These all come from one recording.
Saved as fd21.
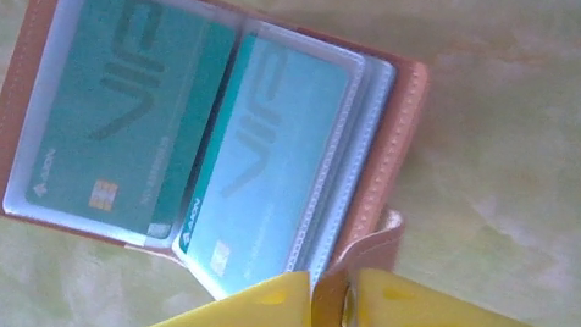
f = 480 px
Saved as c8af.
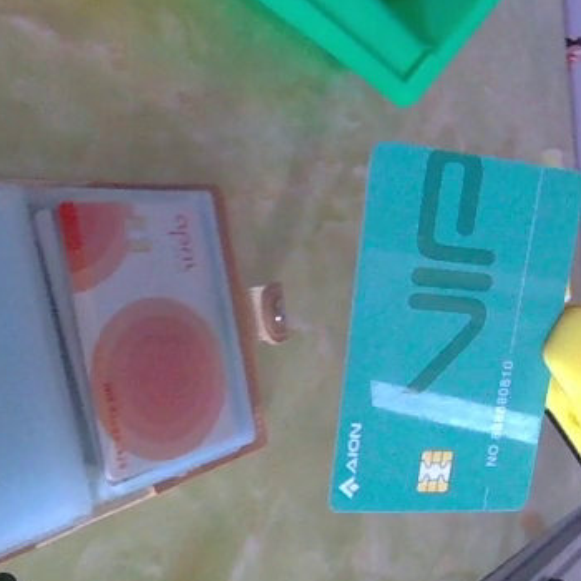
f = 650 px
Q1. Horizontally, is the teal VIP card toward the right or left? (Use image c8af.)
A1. right

